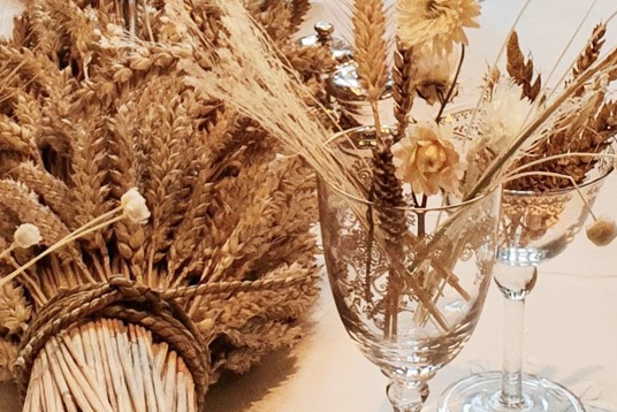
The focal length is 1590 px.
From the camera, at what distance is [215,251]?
105 cm

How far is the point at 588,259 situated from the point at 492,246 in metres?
0.43

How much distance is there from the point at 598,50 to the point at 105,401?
13.2 inches

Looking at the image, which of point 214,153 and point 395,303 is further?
point 214,153

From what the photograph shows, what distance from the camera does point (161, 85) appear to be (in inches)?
45.3

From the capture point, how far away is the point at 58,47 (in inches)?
50.2

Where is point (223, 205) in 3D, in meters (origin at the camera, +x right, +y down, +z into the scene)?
(-0.06, 0.00, 1.08)

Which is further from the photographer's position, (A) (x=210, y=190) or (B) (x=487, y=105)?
(A) (x=210, y=190)

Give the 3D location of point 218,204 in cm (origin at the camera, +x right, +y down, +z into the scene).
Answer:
(-6, 0, 108)

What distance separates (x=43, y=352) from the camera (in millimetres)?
953

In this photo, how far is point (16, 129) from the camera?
1.11 meters

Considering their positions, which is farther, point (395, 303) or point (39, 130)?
point (39, 130)

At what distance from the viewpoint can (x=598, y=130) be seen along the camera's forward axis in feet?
3.13

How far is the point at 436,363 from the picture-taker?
0.87 metres

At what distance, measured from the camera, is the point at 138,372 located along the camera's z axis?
94 cm

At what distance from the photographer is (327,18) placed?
1.59m

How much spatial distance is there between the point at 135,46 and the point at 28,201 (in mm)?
172

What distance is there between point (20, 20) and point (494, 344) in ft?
1.57

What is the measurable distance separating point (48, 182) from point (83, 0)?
1.03 ft

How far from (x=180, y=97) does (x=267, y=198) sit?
13cm

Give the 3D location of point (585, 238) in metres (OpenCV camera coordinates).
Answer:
(0.21, 0.03, 1.27)
